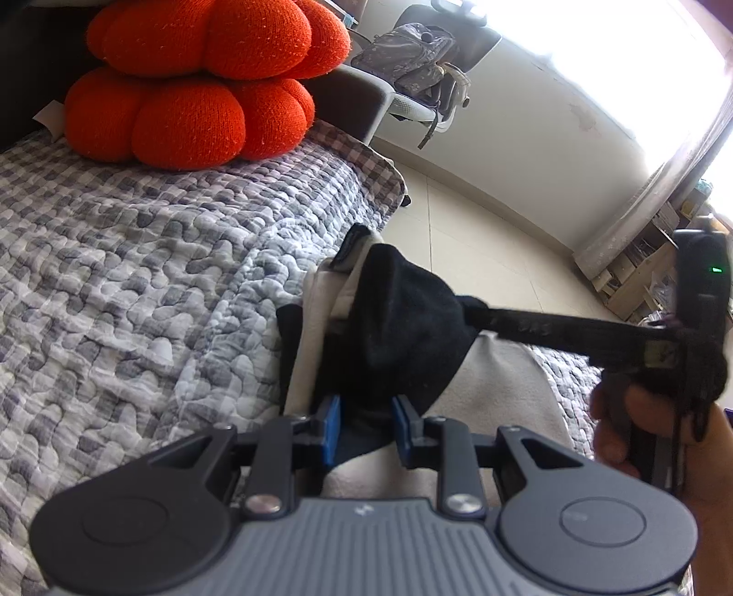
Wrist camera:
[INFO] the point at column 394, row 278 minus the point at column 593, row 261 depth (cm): -178
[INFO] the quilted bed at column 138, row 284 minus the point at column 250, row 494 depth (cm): 14
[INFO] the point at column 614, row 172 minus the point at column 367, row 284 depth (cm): 153
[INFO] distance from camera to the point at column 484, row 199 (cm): 205
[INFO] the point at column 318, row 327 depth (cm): 17
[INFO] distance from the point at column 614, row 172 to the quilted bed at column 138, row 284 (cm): 260
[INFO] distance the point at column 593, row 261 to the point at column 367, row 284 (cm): 242
